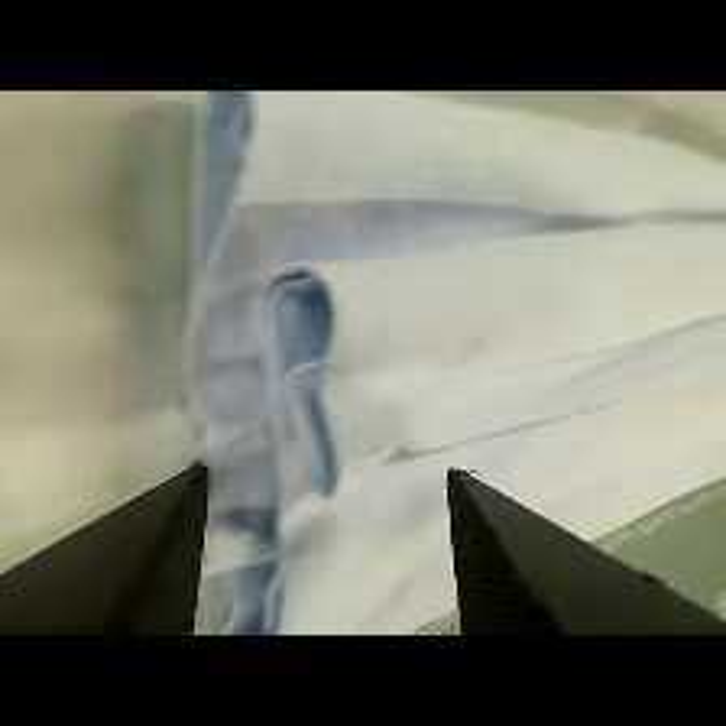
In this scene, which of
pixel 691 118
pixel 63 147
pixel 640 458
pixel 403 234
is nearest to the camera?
pixel 63 147

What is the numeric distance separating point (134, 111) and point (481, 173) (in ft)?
0.330

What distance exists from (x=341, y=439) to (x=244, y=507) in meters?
0.033

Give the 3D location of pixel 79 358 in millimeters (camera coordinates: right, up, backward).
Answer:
(-54, 4, -162)

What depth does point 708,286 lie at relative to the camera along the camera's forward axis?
0.312m

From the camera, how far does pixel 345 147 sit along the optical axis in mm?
182

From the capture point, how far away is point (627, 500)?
337mm

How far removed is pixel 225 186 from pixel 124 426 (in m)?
0.058

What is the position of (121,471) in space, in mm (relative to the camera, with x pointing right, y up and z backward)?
(-50, -22, -178)

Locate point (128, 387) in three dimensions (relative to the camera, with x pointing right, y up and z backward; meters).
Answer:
(-0.046, -0.003, -0.171)

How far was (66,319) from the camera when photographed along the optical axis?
157 millimetres

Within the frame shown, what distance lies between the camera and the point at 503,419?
26.1cm

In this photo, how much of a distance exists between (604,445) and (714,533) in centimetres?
14.7

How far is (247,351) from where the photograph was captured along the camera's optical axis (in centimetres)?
18.7

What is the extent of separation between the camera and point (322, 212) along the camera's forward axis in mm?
185

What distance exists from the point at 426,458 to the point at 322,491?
40 millimetres

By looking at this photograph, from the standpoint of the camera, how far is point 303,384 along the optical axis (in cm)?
20.2

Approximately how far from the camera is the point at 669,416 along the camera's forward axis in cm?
33.3

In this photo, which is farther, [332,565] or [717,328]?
[717,328]

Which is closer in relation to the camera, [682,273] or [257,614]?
[257,614]

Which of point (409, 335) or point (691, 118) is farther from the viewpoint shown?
point (691, 118)

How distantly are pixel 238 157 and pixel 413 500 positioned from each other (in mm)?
127

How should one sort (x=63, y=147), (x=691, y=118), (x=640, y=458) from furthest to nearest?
1. (x=640, y=458)
2. (x=691, y=118)
3. (x=63, y=147)
